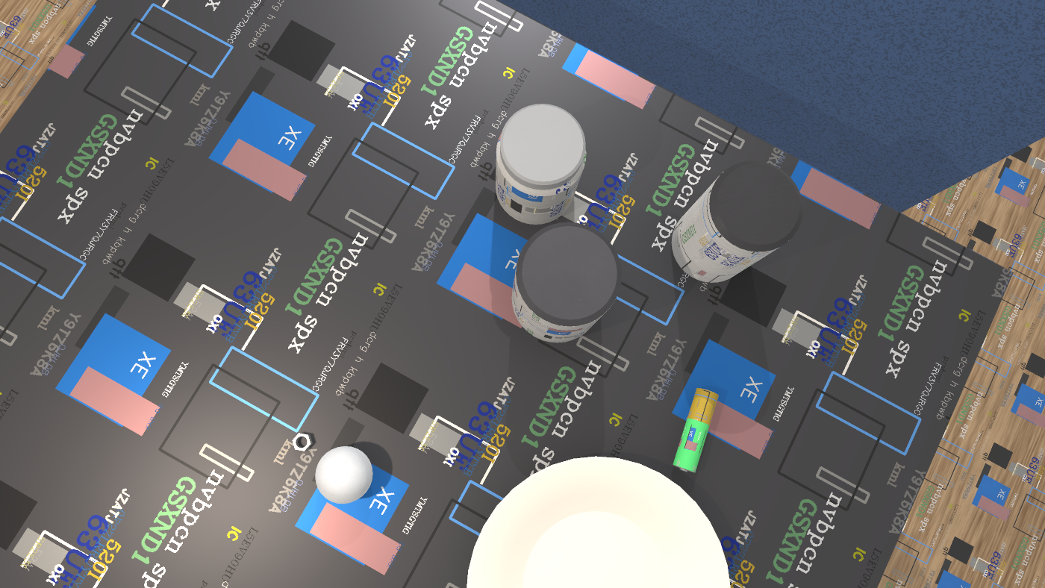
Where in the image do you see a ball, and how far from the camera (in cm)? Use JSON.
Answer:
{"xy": [343, 474], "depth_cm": 56.3}

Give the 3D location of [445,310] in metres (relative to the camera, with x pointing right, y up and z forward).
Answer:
(-0.063, -0.014, 0.630)

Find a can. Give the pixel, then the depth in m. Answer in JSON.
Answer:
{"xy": [565, 281], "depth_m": 0.526}

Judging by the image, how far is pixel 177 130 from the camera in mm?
648

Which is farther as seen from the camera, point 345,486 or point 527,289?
point 345,486

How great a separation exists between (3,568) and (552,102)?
571 millimetres

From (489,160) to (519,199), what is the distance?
8.7 centimetres

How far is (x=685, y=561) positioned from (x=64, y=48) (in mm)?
671

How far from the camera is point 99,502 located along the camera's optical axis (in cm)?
59.3

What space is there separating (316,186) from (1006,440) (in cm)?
140.6

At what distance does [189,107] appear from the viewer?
65.2 cm

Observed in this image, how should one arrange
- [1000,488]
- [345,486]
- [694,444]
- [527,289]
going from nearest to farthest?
[527,289] → [345,486] → [694,444] → [1000,488]

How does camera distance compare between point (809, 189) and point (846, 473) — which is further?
point (809, 189)

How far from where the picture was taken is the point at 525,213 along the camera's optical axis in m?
0.611

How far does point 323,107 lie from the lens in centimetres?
65.6

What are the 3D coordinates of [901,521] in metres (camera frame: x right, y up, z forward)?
(0.305, -0.183, 0.616)

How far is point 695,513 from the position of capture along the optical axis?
1.932 ft

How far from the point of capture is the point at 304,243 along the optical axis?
2.084 feet

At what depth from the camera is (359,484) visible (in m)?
0.569
